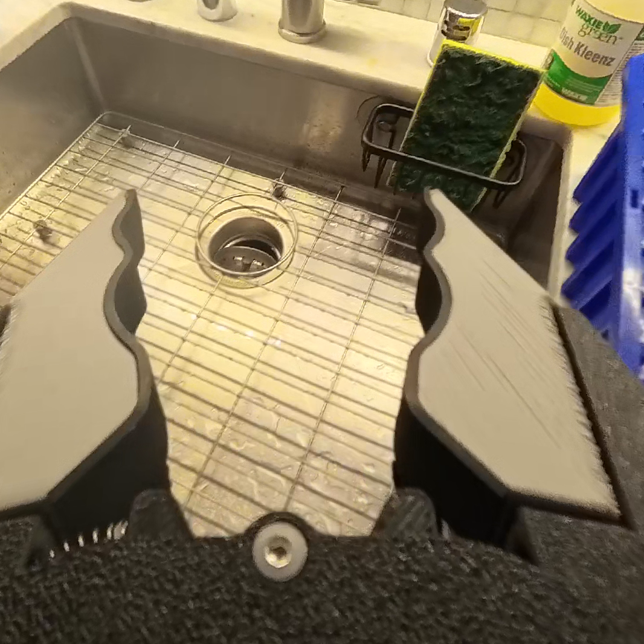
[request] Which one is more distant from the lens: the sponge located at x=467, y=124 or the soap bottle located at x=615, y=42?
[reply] The sponge.
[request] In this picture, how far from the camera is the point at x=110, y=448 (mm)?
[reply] ~68 mm.
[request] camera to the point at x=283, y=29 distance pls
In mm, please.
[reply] ~470 mm.
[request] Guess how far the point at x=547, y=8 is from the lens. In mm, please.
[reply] ~460 mm.
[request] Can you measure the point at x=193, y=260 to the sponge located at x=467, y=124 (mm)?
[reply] ~327 mm.
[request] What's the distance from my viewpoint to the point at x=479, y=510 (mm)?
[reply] ~72 mm.
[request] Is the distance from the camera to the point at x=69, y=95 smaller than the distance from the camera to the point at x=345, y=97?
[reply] No.
